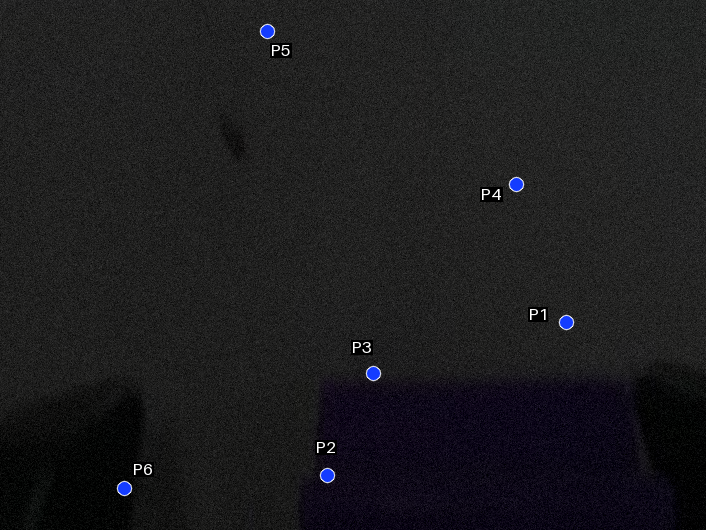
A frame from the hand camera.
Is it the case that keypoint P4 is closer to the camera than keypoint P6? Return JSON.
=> {"value": false}
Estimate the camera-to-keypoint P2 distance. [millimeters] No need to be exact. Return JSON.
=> {"value_mm": 83}
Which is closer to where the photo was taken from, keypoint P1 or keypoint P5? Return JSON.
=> {"value": "keypoint P1"}
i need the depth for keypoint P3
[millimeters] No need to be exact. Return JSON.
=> {"value_mm": 119}
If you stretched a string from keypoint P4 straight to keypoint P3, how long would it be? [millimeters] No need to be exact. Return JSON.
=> {"value_mm": 34}
